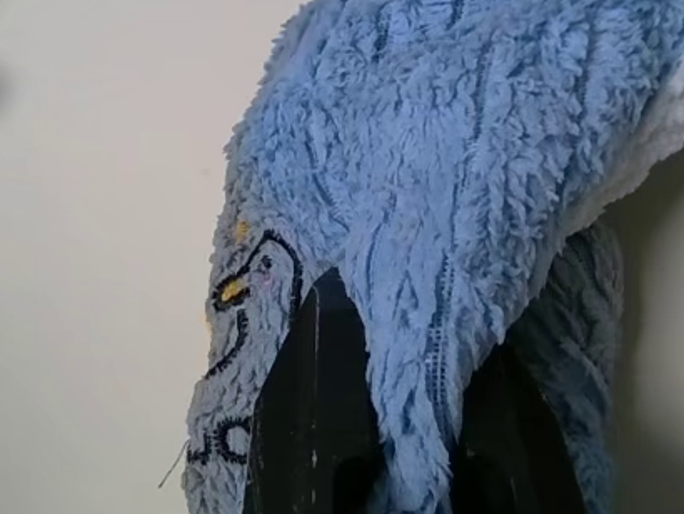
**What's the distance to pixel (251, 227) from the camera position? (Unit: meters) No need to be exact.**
0.12 m

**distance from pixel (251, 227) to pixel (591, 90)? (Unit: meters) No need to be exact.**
0.06 m

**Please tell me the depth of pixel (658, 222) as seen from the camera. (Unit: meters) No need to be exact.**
0.11 m

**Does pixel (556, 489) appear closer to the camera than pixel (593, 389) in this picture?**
Yep

